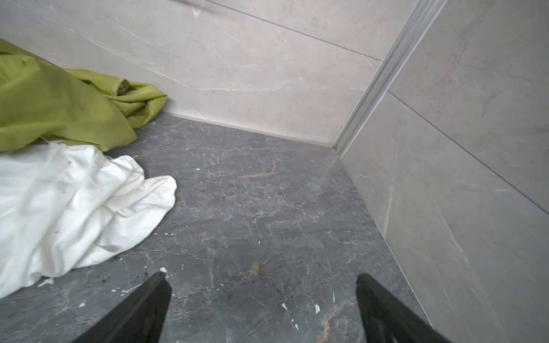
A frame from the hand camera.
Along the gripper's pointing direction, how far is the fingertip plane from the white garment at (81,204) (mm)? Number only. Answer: 124
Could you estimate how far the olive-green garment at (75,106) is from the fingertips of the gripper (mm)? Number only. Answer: 322
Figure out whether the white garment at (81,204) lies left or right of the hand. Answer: left
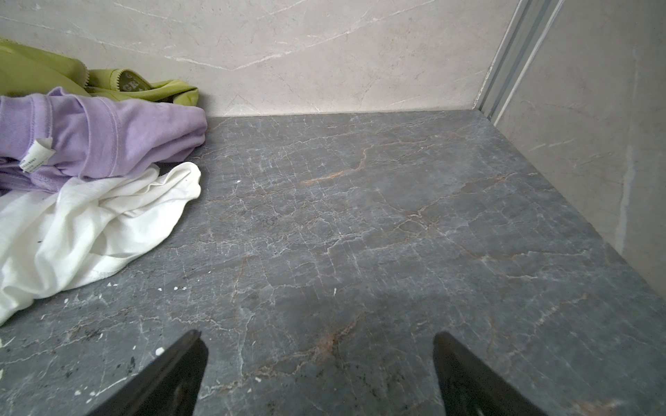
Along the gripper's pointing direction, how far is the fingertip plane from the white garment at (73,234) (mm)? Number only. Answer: 106
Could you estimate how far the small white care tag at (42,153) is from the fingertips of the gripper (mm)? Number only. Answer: 257
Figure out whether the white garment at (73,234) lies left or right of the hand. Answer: left
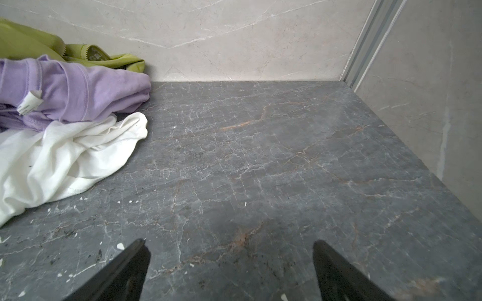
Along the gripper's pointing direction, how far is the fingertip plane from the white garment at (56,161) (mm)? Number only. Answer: 109
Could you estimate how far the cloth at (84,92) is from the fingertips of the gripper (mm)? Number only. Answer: 263
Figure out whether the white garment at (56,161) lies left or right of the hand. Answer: left
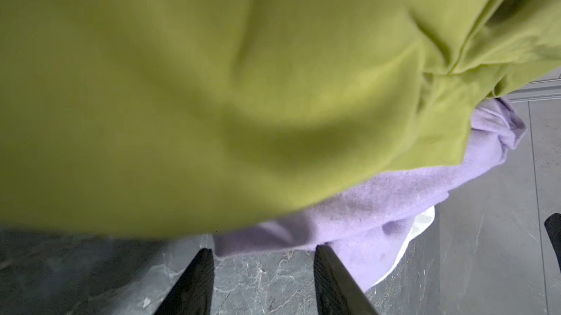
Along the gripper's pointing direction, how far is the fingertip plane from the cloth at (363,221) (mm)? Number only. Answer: 16
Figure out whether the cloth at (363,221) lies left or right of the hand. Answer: right
